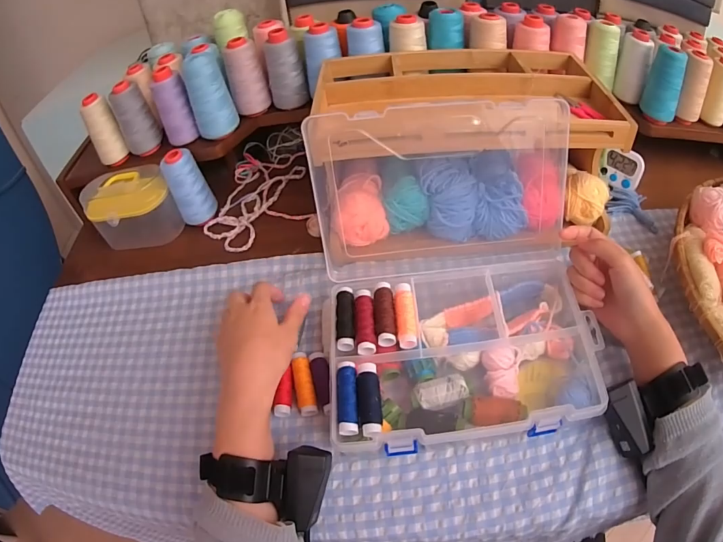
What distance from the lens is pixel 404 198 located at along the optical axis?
1.412 ft

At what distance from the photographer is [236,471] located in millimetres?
280

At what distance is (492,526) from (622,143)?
376 millimetres

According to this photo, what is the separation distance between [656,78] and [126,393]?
2.465 feet

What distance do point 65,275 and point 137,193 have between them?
0.208 metres

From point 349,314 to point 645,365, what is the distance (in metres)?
0.279

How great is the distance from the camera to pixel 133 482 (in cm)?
33.6

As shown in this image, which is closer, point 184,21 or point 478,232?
point 478,232

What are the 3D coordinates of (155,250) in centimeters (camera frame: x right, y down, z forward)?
(-28.2, -2.6, 52.4)

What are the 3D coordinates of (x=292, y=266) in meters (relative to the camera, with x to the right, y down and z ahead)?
(-0.079, -0.005, 0.476)

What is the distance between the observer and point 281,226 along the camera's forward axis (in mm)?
526

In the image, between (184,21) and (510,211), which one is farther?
(184,21)

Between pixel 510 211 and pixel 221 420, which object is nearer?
pixel 221 420

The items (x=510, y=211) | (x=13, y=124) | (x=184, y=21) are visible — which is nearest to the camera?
(x=510, y=211)

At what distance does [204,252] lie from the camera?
0.513 meters

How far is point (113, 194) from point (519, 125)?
1.651 feet

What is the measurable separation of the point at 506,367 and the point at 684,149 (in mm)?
558

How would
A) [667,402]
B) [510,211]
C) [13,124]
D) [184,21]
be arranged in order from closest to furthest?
[667,402]
[510,211]
[184,21]
[13,124]

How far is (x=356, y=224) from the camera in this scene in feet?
1.409

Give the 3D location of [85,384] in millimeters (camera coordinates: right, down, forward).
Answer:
(-331, 137, 408)

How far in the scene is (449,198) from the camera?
0.421m

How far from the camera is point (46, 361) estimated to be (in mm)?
433

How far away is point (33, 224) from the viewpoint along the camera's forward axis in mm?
972
